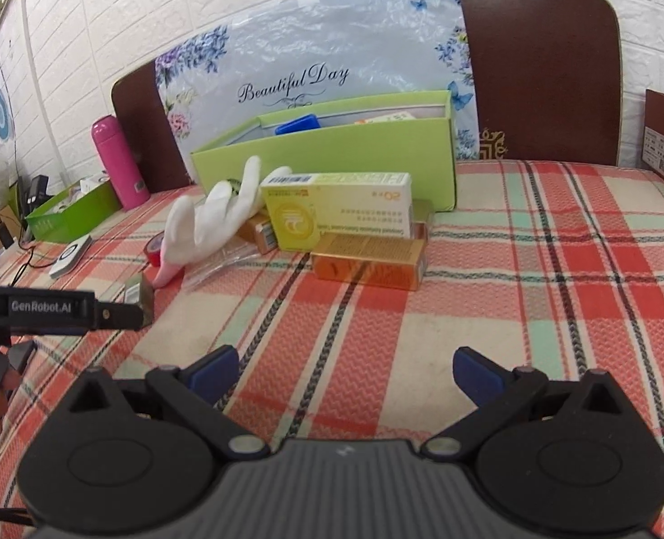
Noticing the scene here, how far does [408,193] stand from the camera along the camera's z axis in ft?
0.73

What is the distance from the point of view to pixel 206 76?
42.5 centimetres

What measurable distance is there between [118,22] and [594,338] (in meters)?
0.81

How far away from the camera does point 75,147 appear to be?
2.112 feet

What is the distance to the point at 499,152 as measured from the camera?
0.38m

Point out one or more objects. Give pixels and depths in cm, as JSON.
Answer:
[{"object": "light-green open box", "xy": [344, 155], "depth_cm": 28.2}, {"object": "brown headboard", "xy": [542, 65], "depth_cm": 28.5}, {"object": "golden-orange box", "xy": [369, 263], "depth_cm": 22.9}, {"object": "pink cuff", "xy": [167, 273], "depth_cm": 28.9}, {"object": "yellow-white carton", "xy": [339, 211], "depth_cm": 24.8}]

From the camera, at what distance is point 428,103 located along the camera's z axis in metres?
0.36

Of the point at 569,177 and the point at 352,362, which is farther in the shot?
the point at 569,177

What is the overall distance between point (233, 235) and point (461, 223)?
19.9cm

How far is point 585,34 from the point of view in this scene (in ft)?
0.77

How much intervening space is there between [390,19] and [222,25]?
0.24 metres

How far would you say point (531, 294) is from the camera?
0.20 m

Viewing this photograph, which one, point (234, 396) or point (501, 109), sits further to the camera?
point (501, 109)

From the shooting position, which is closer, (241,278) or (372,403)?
(372,403)

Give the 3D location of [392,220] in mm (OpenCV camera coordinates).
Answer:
(43, -35, 234)

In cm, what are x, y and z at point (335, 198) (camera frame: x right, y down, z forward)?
(0.2, -5.2, 24.3)

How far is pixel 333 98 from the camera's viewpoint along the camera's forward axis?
0.40 m

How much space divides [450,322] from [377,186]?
10.2 cm
